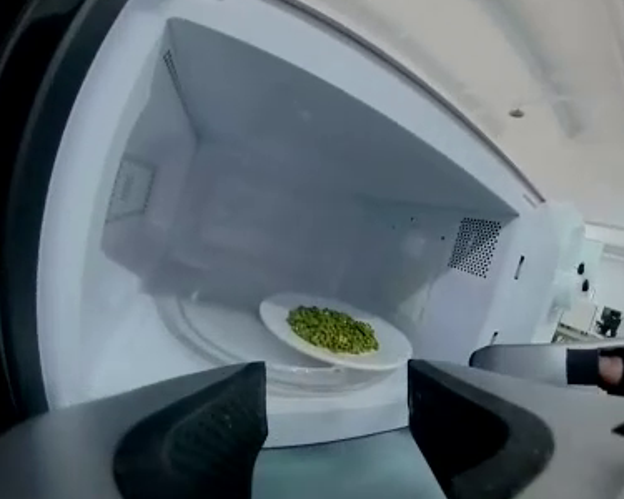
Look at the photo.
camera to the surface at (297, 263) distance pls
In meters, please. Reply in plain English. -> In this image, the depth of the surface at (297, 263) is roughly 0.41 m.
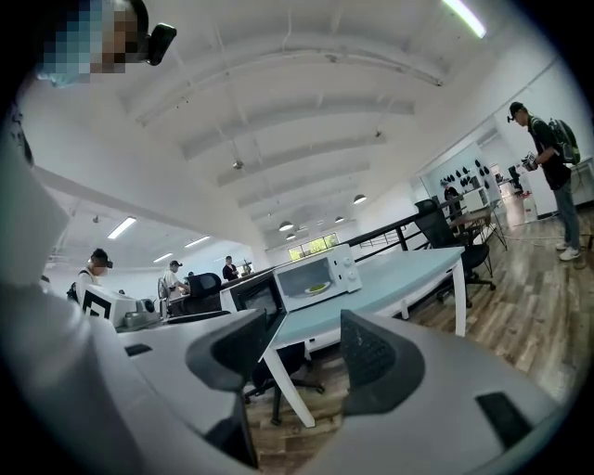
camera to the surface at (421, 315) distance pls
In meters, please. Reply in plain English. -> In this image, the depth of the surface at (421, 315) is roughly 1.04 m.
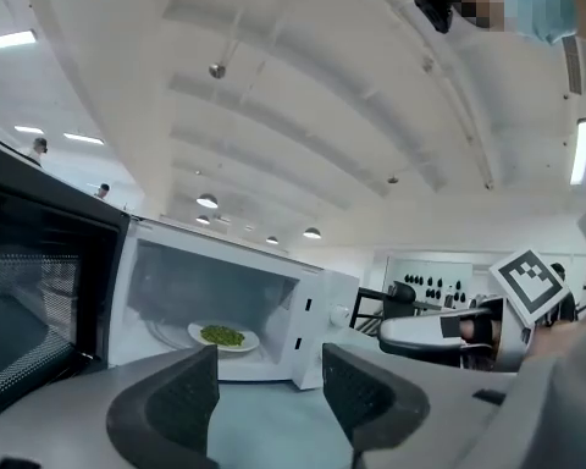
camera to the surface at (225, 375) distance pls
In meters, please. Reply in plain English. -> In this image, the depth of the surface at (225, 375) is roughly 0.25 m.
